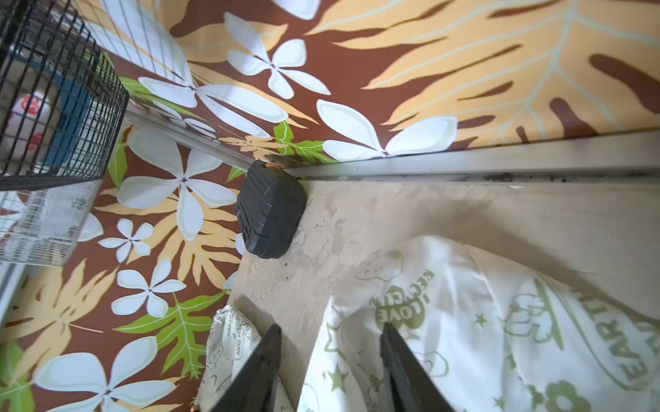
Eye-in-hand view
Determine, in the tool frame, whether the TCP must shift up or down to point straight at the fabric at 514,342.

down

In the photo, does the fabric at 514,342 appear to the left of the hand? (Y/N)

N

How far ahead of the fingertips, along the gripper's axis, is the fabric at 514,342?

1.1 inches

